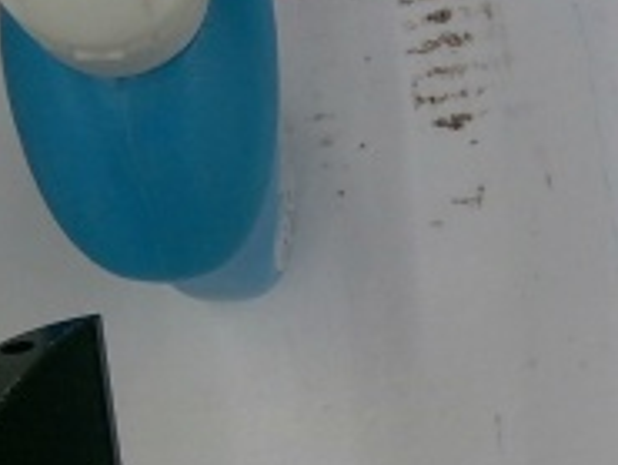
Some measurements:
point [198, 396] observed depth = 293 millimetres.
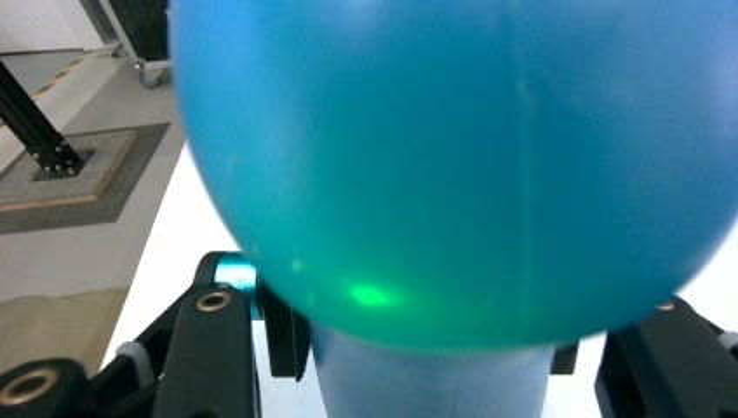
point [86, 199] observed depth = 1419 millimetres.
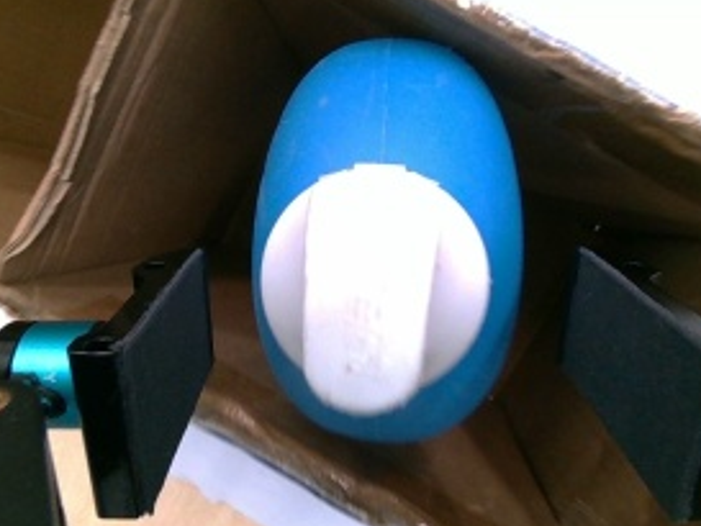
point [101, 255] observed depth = 152 millimetres.
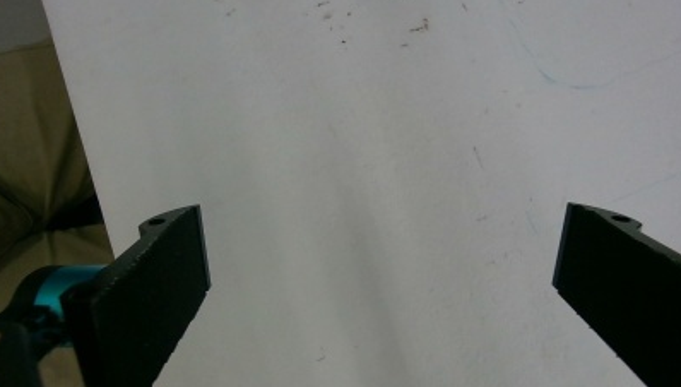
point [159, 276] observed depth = 77 millimetres.
